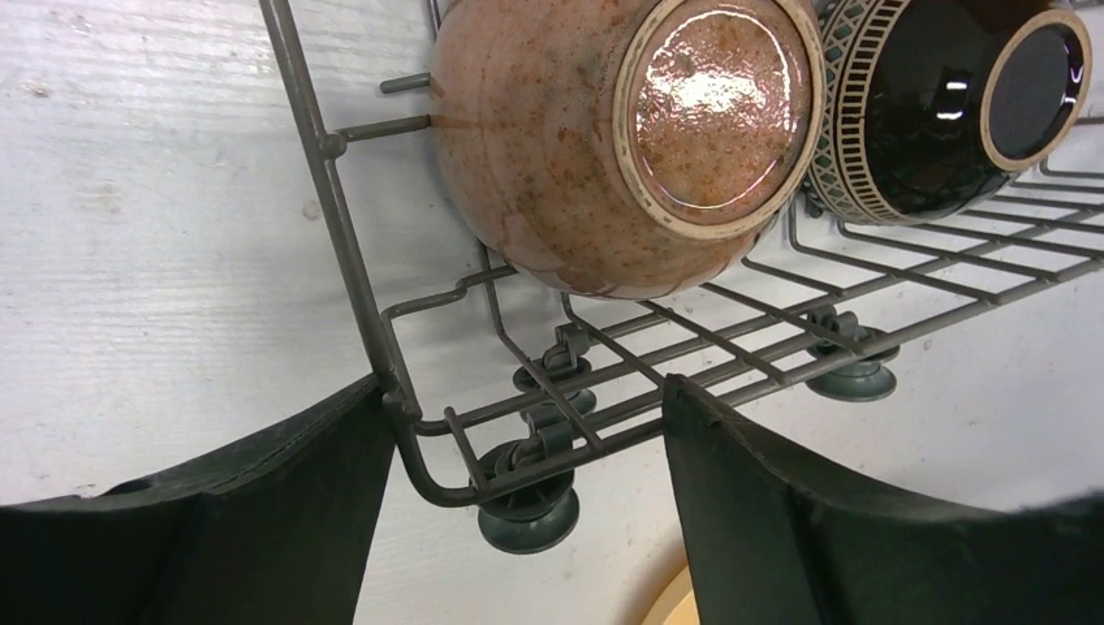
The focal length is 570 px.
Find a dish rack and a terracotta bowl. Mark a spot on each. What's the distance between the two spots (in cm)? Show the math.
Dish rack: at (833, 352), depth ~ 17.3 cm
Terracotta bowl: at (626, 117), depth ~ 13.0 cm
Offset across the image ~ 9.0 cm
Depth offset = 17.3 - 13.0 = 4.3 cm
Distance = sqrt(offset across the image**2 + depth offset**2) = sqrt(9.0**2 + 4.3**2) = 10.0 cm
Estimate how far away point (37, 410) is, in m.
0.18
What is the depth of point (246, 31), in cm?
17.0
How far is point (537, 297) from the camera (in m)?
0.23
